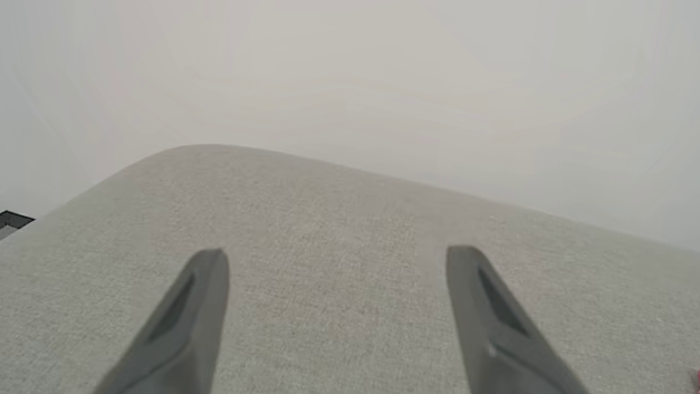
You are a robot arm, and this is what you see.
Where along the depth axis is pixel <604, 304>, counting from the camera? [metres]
I'd say 0.376 m.
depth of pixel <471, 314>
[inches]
About 3.5 in.
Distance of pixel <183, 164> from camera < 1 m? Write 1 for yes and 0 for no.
1
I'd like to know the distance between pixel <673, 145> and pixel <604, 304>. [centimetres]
It comes to 38.7 cm.
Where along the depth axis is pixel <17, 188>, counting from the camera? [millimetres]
It's roughly 982 mm from the lens.
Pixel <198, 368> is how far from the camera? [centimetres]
I'd estimate 8.6 cm.
